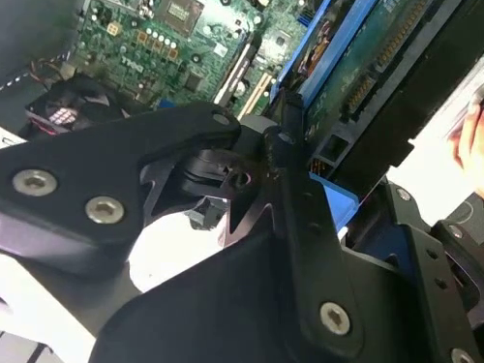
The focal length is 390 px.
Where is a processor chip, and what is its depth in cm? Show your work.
Pixel: (178, 11)
Edge pixels: (161, 1), (196, 22)
Size in pixels = sqrt((196 - 161)^2 + (22 - 1)^2) = 41 px
Physical size: about 4.1 cm
Distance from the camera = focal length * physical size / size in pixels = 390 * 4.1 / 41 = 39.0 cm
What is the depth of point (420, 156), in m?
0.516
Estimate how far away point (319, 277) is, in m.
0.069
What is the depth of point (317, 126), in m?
0.123
